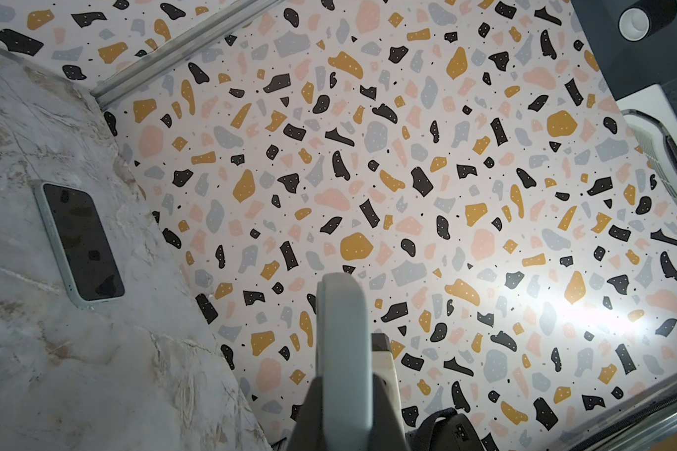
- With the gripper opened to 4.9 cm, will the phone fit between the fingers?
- No.
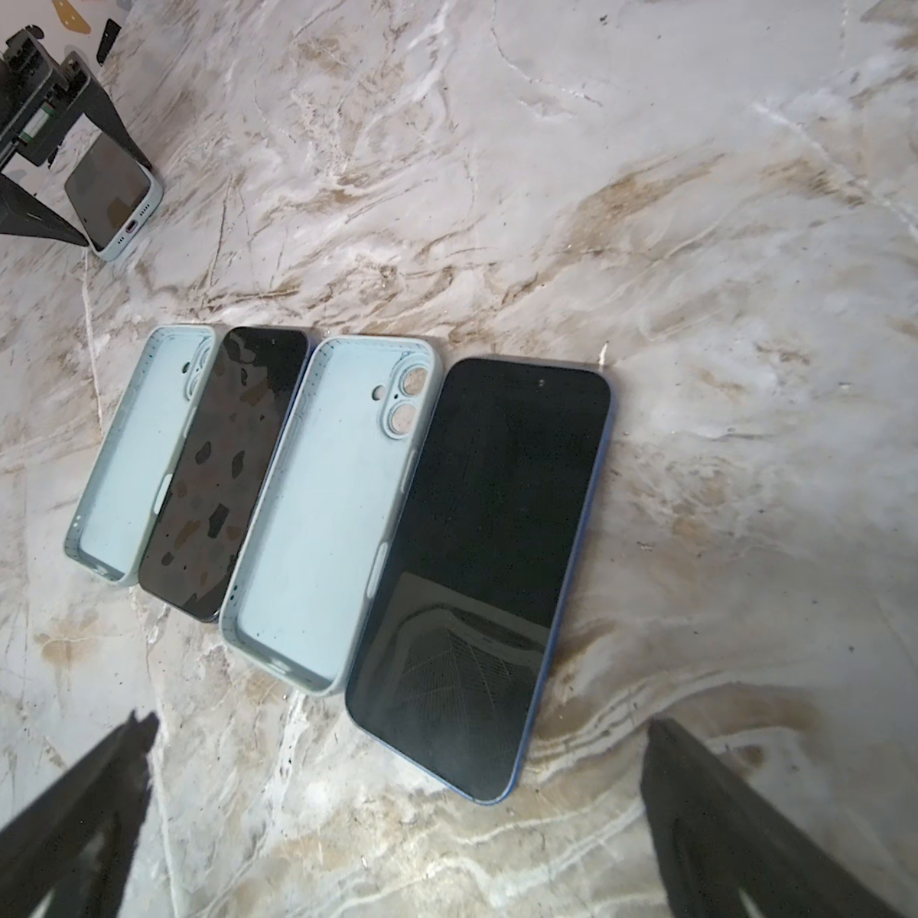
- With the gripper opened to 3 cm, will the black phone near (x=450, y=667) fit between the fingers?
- No.
